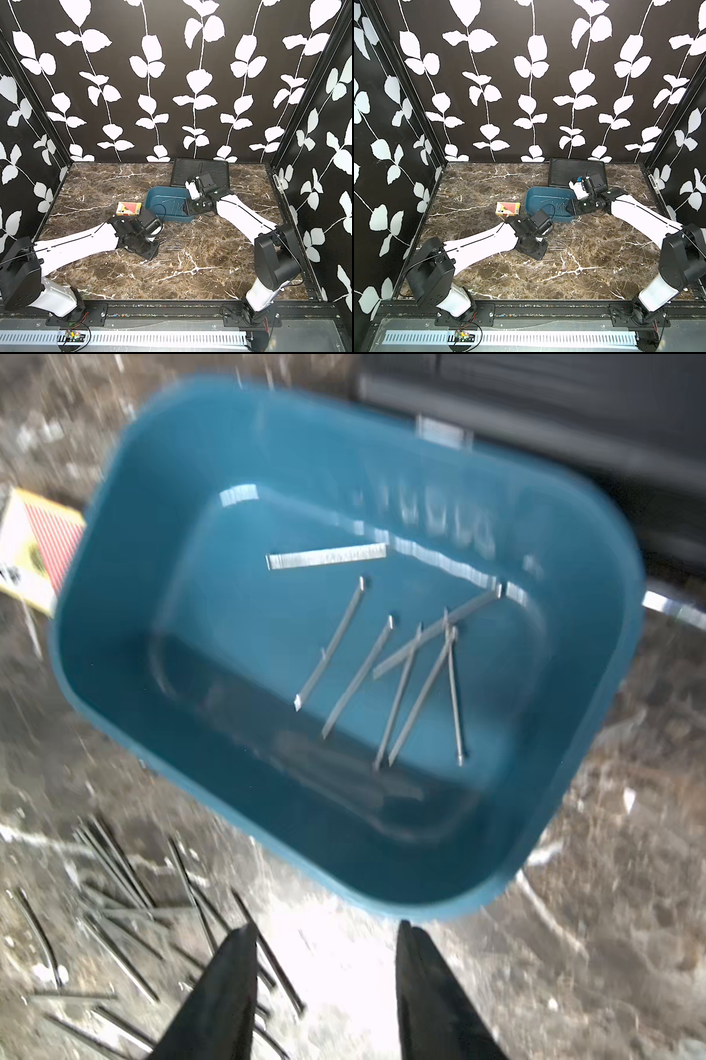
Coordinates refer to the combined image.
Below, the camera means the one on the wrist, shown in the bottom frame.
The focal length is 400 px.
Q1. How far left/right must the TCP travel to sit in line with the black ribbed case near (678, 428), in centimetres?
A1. Maybe 12.0 centimetres right.

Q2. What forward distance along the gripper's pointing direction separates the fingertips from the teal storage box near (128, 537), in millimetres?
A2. The teal storage box near (128, 537) is 180 millimetres ahead.

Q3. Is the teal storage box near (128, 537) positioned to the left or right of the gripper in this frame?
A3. left

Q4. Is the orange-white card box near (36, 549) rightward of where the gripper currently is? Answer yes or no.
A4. no

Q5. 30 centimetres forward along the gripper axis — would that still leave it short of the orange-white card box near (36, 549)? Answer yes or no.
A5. no

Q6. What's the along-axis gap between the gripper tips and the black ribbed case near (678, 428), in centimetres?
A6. I'd say 9.9 centimetres.

